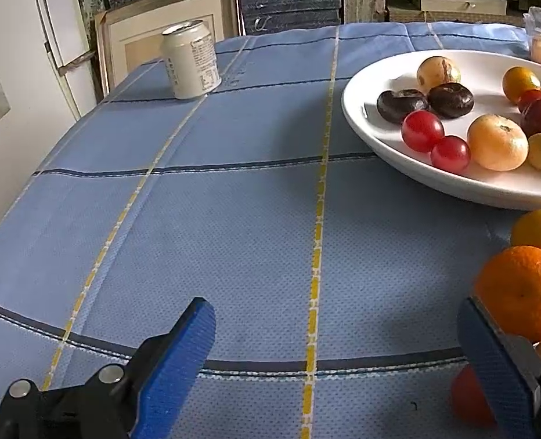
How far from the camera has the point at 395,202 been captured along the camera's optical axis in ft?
0.735

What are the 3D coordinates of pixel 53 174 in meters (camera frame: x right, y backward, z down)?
(-0.244, -0.342, -0.046)

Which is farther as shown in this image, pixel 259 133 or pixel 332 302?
pixel 259 133

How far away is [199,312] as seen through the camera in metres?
0.109

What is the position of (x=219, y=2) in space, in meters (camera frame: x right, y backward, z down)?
(-0.222, -1.129, -0.786)

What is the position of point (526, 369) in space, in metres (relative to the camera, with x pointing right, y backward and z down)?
(0.059, -0.063, 0.037)

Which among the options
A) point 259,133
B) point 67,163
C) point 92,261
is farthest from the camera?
point 67,163

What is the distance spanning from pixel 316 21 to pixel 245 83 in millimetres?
1013

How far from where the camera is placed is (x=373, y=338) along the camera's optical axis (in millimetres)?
161

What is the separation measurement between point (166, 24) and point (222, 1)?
0.244 m

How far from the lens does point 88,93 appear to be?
4.491 feet

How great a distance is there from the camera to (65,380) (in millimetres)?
175

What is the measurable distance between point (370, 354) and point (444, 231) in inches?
3.61

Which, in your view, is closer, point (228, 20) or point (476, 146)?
point (476, 146)

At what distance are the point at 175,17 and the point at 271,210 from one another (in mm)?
1262

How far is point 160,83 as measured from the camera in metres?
0.488

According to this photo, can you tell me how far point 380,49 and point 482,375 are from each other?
478 millimetres

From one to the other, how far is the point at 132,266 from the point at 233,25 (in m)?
1.196

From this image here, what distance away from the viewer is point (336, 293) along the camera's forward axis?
7.30 inches

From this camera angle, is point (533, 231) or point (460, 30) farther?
point (460, 30)

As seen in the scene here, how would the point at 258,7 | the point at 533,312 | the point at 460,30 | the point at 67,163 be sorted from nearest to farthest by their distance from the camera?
the point at 533,312 → the point at 67,163 → the point at 460,30 → the point at 258,7

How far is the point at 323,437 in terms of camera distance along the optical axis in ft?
0.435

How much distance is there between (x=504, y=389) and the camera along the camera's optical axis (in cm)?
6.7
